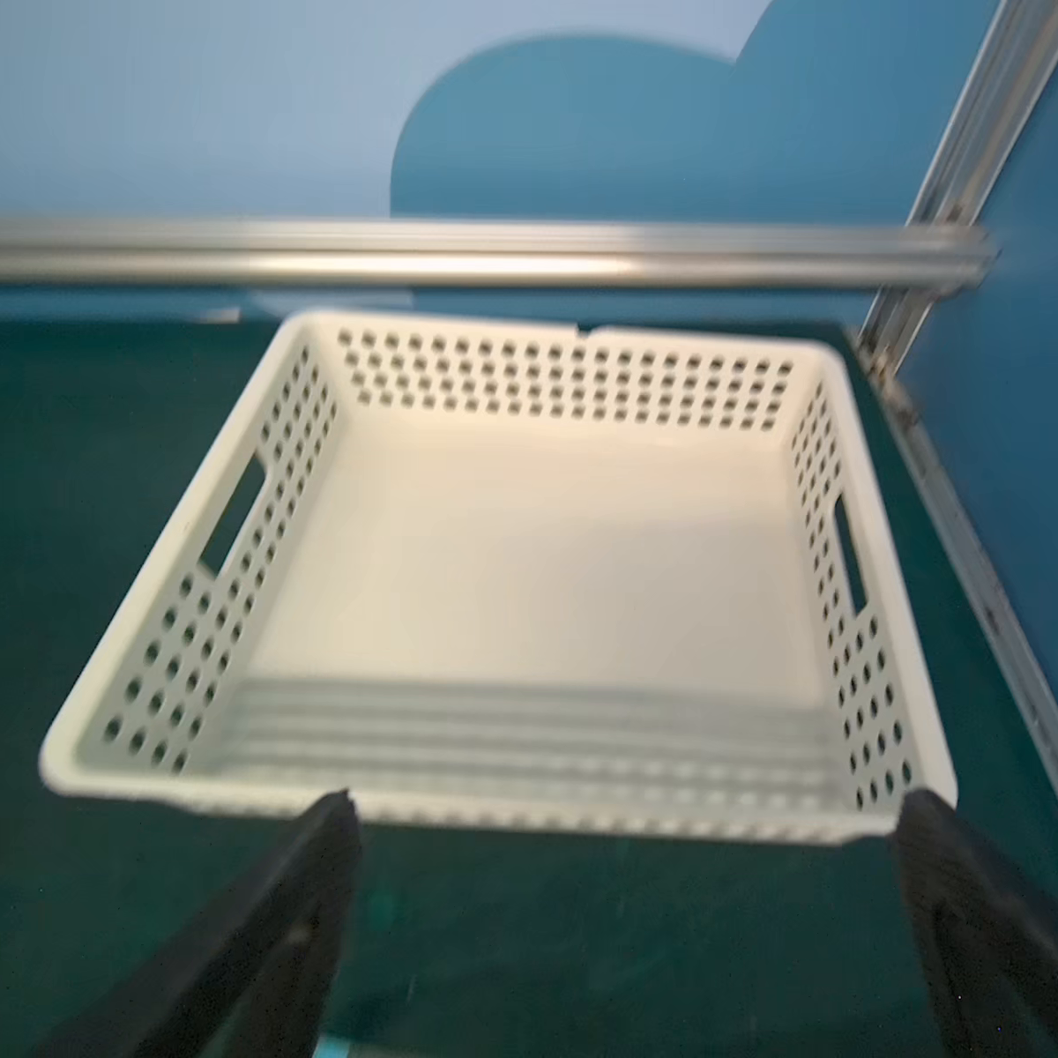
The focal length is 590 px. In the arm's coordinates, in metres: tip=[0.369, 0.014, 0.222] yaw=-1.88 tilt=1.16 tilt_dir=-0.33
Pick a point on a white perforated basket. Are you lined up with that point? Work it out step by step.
White perforated basket: at (537, 604)
Where the gripper would land if lowered straight down: (593, 957)
Error right in the picture ≈ -0.038 m
Error up in the picture ≈ 0.156 m
Picture right, in the arm's axes = (cos(yaw), sin(yaw)) = (cos(-1.88), sin(-1.88)) = (-0.304, -0.953)
Picture up, in the arm's axes = (-sin(yaw), cos(yaw)) = (0.953, -0.304)
Move = error right × picture right + error up × picture up = -0.038 × (-0.304, -0.953) + 0.156 × (0.953, -0.304) = (0.160, -0.011) m
Goal = tip + move = (0.369, 0.014) + (0.160, -0.011) = (0.529, 0.003) m
Length of the move = √(0.160² + (-0.011)²) = 0.160 m
Lined up (within 0.02 m)? 0.160 ≥ 0.02, so no
